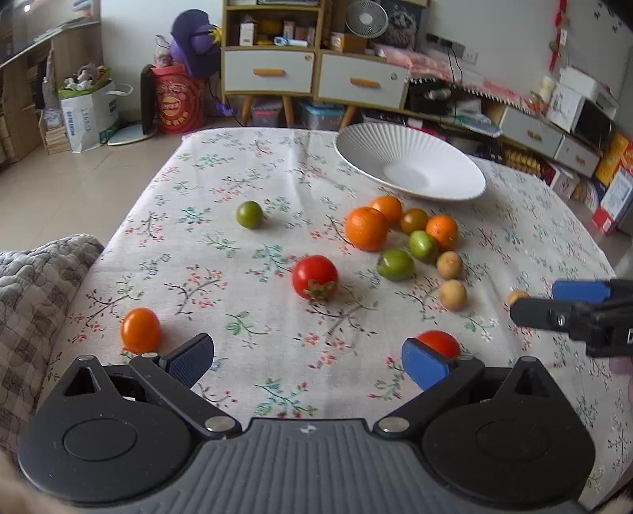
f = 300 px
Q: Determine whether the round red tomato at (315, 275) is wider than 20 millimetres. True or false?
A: true
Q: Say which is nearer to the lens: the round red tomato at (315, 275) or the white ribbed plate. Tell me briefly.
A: Should be the round red tomato.
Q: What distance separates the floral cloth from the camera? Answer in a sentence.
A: It's roughly 204 millimetres from the lens.
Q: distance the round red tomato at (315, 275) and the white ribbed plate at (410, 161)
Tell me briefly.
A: roughly 292 millimetres
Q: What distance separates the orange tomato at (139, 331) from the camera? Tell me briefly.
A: 180 millimetres, roughly.
